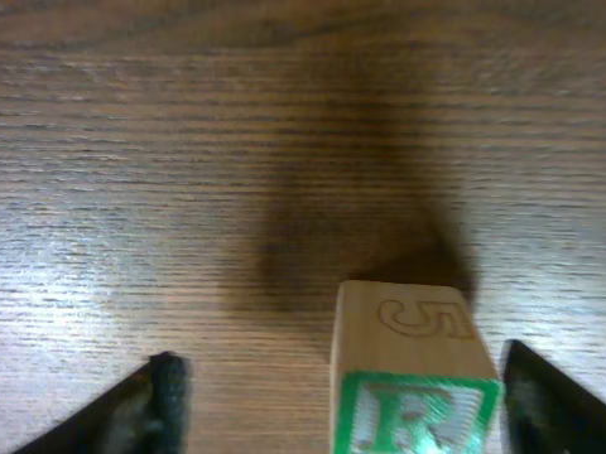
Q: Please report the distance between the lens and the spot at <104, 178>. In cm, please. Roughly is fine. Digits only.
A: 10
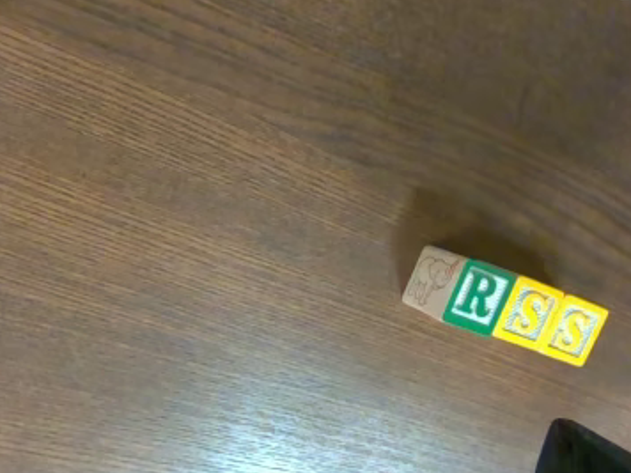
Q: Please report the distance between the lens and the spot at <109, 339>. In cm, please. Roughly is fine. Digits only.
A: 23
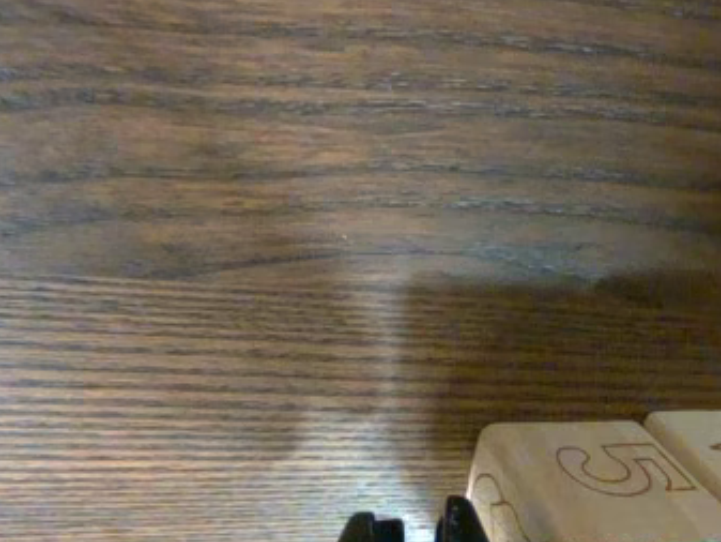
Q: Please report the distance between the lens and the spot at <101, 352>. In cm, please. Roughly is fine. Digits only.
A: 10
